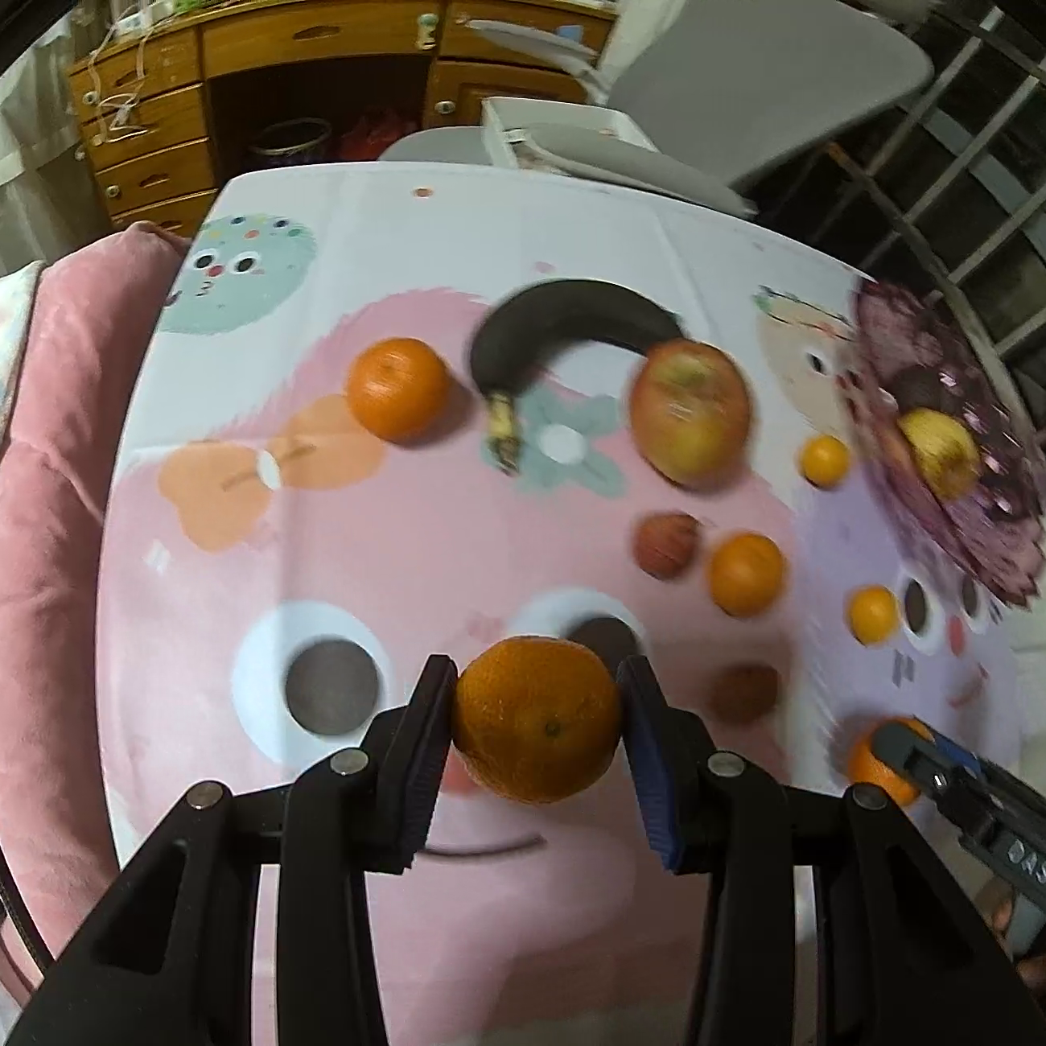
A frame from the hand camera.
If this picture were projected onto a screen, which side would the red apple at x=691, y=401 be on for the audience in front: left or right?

right

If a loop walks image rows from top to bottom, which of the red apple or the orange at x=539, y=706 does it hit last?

the orange

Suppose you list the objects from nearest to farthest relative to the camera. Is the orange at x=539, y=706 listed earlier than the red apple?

yes

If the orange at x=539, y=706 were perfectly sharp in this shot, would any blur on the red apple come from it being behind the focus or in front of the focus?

behind the focus

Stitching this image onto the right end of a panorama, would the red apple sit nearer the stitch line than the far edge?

no

